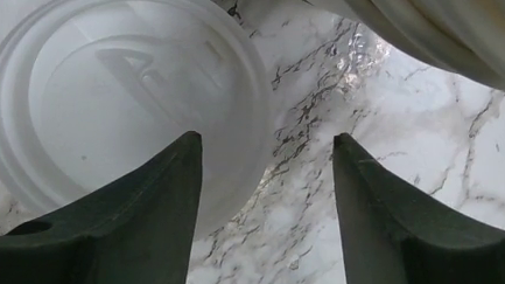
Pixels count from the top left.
How far is the white sip lid at pixel column 124, row 64 from me, looking through this camera?
=> Looks like 153 millimeters.
Work out how far left or right the white sip lid at pixel column 124, row 64 is from the claw.
=> Roughly 48 millimeters to the left.
